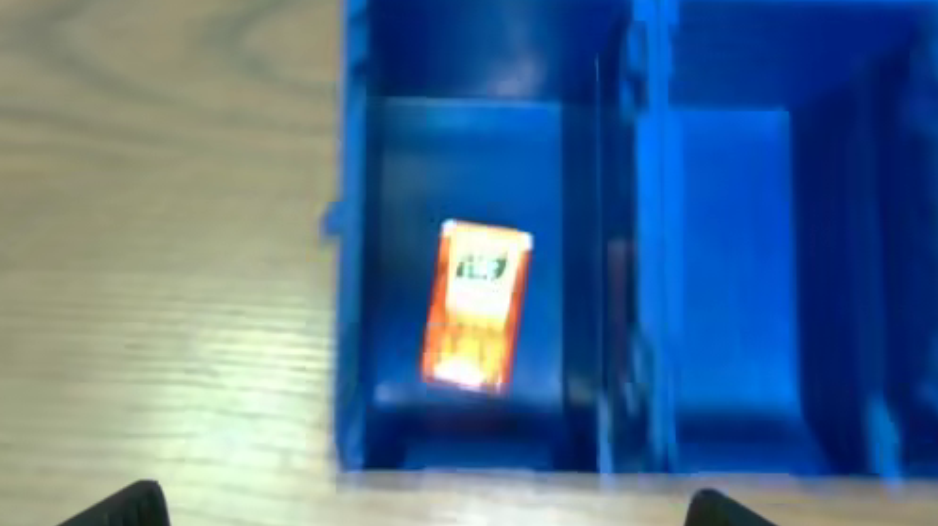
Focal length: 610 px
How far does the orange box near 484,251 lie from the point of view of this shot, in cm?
21.5
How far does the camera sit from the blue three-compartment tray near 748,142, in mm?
268
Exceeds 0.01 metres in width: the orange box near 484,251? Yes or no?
Yes
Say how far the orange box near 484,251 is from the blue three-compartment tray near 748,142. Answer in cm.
14.4
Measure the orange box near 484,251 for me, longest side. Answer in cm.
5.7
